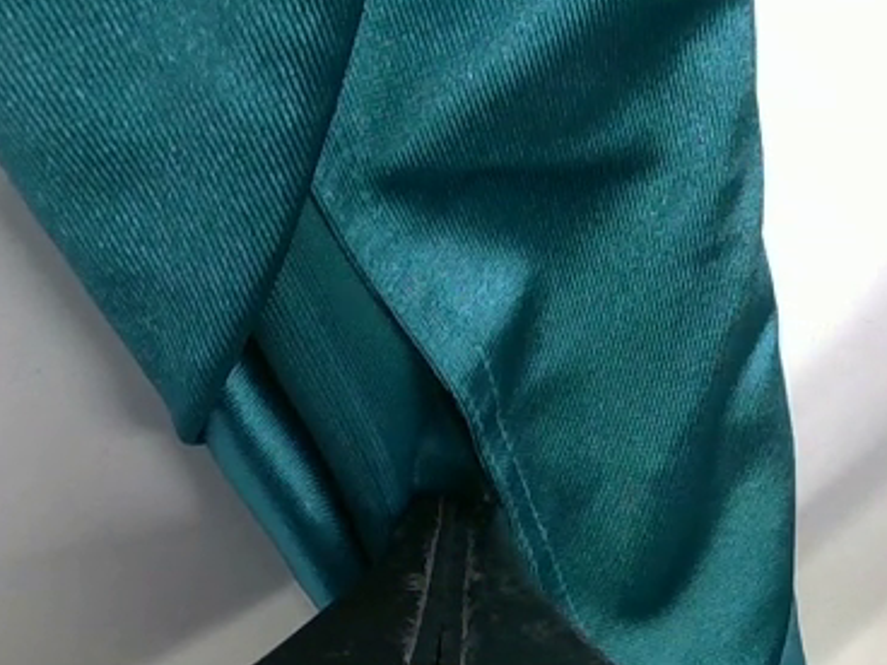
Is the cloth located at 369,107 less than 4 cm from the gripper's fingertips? No
